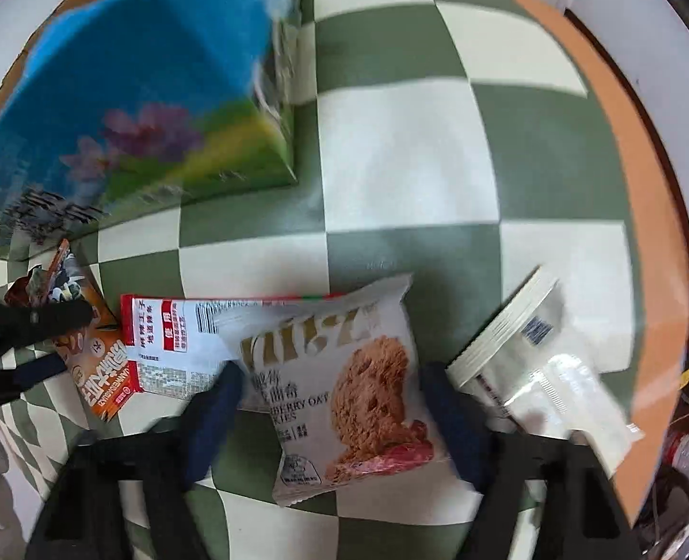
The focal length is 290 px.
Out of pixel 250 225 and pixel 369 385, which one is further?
pixel 250 225

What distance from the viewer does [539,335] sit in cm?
10.2

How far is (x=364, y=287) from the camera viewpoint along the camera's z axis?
11.6 cm

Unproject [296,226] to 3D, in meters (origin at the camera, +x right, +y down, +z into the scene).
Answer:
(-0.020, -0.022, 0.122)

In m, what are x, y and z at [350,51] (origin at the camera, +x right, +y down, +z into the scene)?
(0.004, -0.115, 0.117)

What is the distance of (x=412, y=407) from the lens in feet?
0.331

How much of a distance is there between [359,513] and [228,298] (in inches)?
4.89

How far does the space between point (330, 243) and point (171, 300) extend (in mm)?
85

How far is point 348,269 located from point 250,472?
116 millimetres

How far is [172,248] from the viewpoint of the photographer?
13.1 centimetres

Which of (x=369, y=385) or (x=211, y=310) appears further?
(x=211, y=310)

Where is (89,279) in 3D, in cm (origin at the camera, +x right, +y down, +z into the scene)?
(-17.0, -0.1, 14.2)

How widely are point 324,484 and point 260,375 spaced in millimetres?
53

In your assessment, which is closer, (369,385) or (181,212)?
(369,385)

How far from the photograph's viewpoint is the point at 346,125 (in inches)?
4.61

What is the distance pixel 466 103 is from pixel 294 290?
0.113 meters

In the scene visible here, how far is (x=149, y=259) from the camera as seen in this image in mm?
134

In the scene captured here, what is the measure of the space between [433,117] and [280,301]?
10.3 centimetres

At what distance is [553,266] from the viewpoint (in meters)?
0.101

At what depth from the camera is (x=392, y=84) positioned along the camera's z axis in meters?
0.113

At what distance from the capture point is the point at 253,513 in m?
0.126
